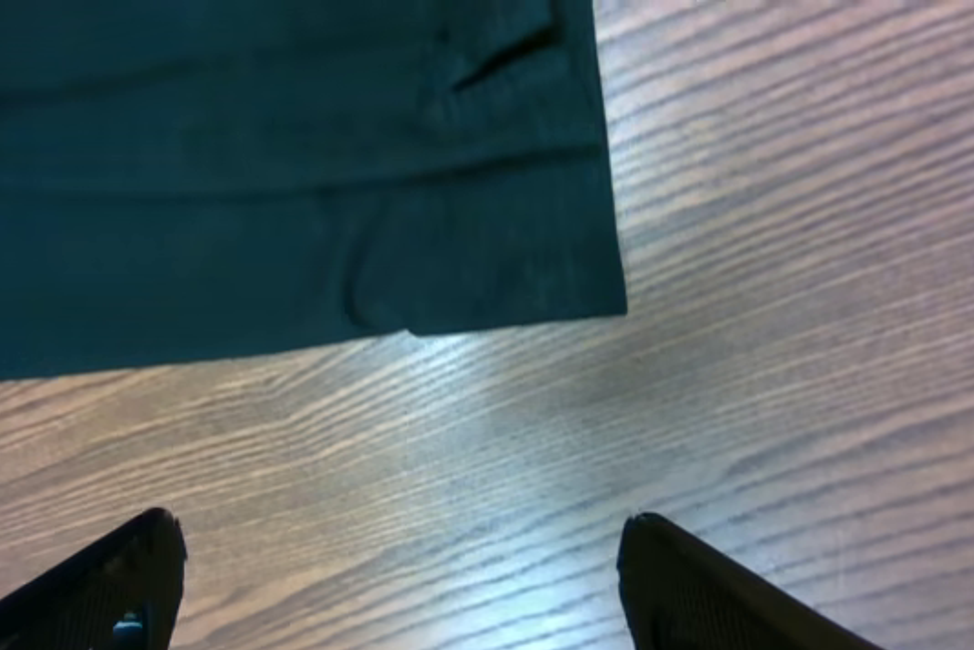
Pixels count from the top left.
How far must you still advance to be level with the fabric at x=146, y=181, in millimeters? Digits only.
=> 199
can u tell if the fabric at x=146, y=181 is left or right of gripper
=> left
